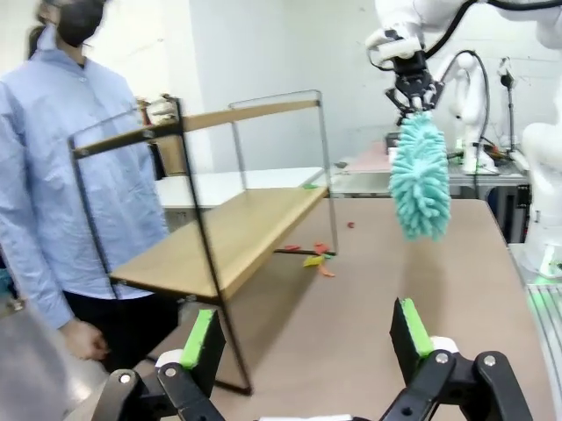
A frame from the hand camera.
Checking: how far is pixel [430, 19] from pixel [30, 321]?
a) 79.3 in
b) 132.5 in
b
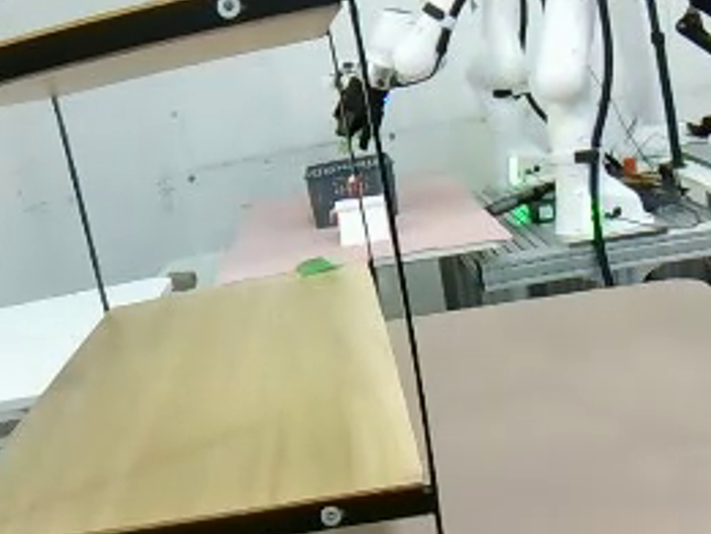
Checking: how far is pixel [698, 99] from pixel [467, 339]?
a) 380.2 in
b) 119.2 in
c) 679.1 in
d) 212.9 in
b
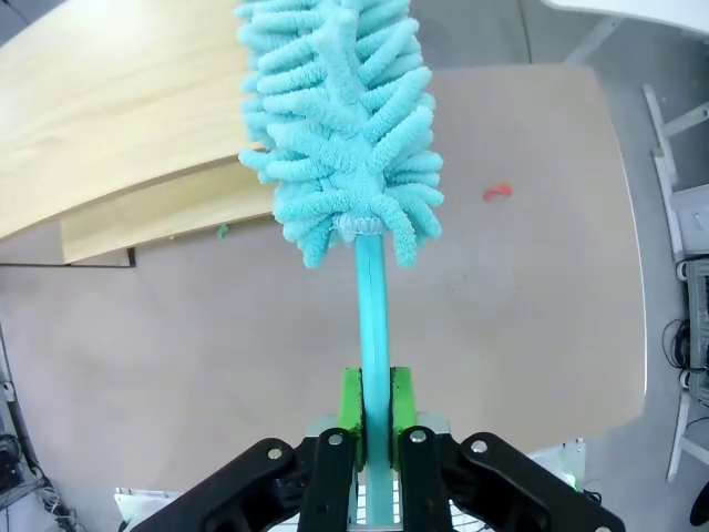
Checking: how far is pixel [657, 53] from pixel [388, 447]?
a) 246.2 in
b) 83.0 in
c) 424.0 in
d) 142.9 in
b
